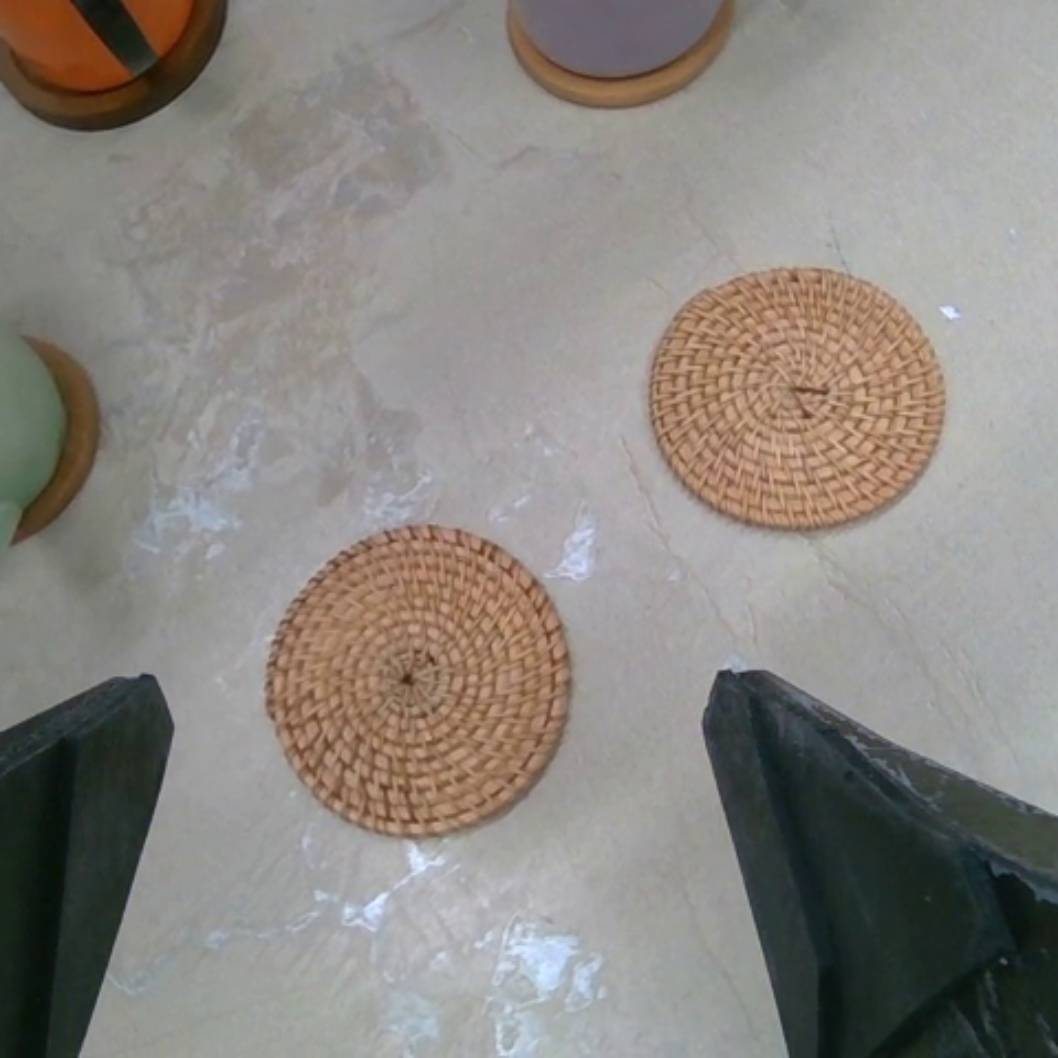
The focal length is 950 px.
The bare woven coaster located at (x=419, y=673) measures 106mm across.
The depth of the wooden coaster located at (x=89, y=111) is 404mm.
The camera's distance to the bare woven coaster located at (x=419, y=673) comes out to 329mm.
